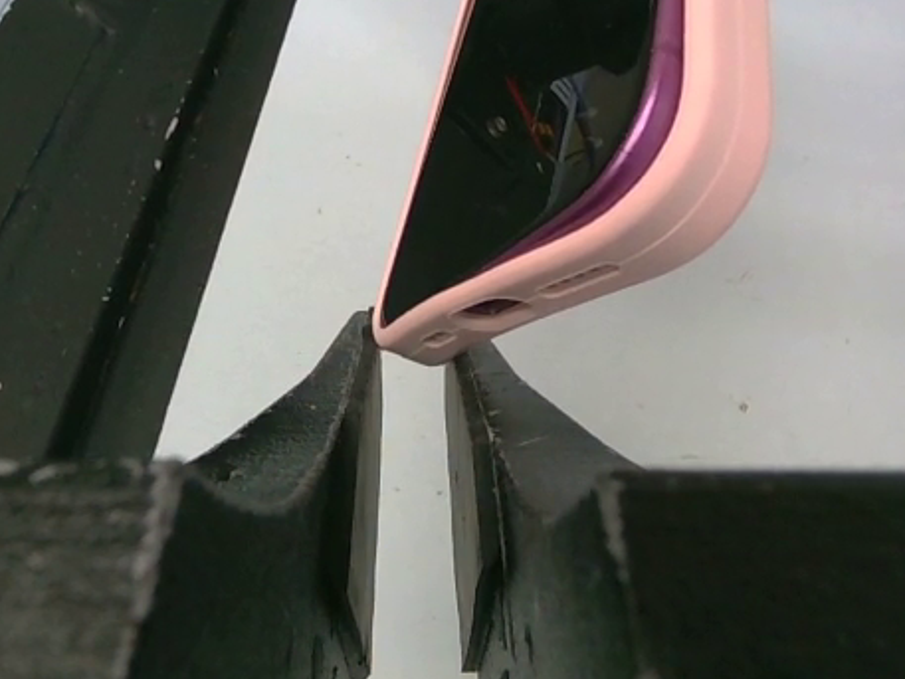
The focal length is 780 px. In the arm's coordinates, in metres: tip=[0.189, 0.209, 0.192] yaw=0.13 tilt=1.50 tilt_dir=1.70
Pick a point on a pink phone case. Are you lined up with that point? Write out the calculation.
Pink phone case: at (696, 189)
Spot straight below the gripper: (414, 331)
Error right in the picture ≈ 0.021 m
Error up in the picture ≈ -0.023 m (as if seen from straight overhead; perspective puts the point's pixel above the landing spot)
Picture right, in the arm's axes = (cos(yaw), sin(yaw)) = (cos(0.13), sin(0.13)) = (0.992, 0.130)
Picture up, in the arm's axes = (-sin(yaw), cos(yaw)) = (-0.130, 0.992)
Move = error right × picture right + error up × picture up = 0.021 × (0.992, 0.130) + (-0.023) × (-0.130, 0.992) = (0.024, -0.020) m
Goal = tip + move = (0.189, 0.209) + (0.024, -0.020) = (0.213, 0.189) m
Distance to move = √(0.024² + (-0.020)²) = 0.031 m
Lined up (within 0.02 m)? 0.031 ≥ 0.02, so no
